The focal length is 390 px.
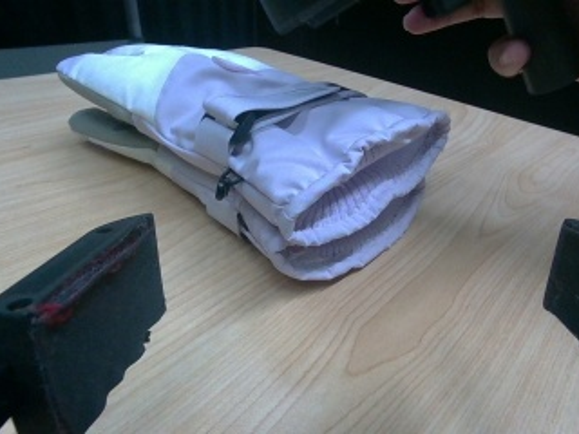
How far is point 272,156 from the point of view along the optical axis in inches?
6.43

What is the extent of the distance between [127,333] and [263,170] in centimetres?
9.6

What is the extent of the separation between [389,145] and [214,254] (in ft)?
0.34

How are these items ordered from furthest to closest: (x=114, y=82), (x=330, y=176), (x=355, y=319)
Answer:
(x=114, y=82)
(x=355, y=319)
(x=330, y=176)

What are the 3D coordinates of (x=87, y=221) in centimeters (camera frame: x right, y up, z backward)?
(-11.0, -0.2, -22.3)

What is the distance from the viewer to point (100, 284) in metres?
0.07

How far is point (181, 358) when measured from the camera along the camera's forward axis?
15.1 centimetres

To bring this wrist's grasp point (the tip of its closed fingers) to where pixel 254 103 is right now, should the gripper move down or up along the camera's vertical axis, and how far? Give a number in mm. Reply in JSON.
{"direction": "up", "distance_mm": 59}

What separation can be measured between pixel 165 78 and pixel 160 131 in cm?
2.9

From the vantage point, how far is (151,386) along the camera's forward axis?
0.14 m

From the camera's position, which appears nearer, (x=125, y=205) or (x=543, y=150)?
(x=125, y=205)

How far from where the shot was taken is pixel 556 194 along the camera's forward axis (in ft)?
0.89

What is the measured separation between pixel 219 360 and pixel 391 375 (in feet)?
0.21

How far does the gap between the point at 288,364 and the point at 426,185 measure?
0.18 metres

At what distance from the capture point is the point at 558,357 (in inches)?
6.07

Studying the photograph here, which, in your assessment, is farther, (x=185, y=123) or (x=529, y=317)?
(x=185, y=123)

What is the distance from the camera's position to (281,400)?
0.14 metres

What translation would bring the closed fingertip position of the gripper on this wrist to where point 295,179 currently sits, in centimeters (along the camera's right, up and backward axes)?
(-1.5, 2.2, -4.2)

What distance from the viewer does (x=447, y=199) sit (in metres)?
0.26

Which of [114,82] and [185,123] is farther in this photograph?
[114,82]

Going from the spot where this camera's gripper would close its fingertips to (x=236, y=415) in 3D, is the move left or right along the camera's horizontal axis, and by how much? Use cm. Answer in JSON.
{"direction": "left", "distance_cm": 3.5}

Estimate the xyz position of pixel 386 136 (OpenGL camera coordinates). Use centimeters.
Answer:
(4.1, 3.4, -16.2)

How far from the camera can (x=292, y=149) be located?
16.6cm

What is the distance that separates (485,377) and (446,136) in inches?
4.81

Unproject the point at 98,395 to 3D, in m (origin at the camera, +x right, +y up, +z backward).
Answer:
(-0.032, -0.030, -0.067)

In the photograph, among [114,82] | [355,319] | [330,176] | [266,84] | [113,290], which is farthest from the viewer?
[114,82]

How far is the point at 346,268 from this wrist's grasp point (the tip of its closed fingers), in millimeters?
76
